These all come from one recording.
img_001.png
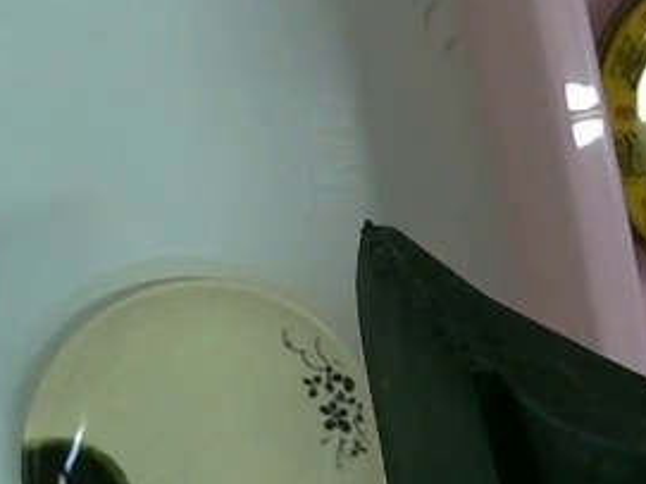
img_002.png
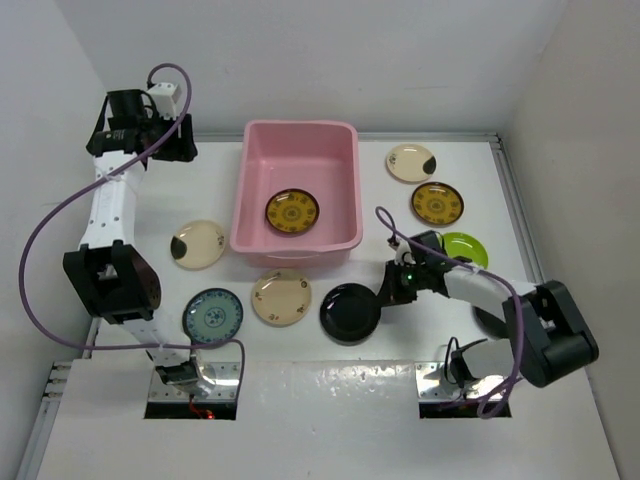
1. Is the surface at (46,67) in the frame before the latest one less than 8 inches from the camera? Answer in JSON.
{"answer": false}
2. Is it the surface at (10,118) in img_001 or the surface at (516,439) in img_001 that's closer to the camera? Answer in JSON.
{"answer": "surface at (516,439) in img_001"}
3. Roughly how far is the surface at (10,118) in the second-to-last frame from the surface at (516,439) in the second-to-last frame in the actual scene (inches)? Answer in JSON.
{"answer_in": 13.7}
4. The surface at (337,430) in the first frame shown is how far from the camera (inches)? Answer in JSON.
{"answer_in": 16.4}
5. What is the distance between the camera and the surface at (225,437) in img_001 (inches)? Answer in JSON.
{"answer_in": 16.1}
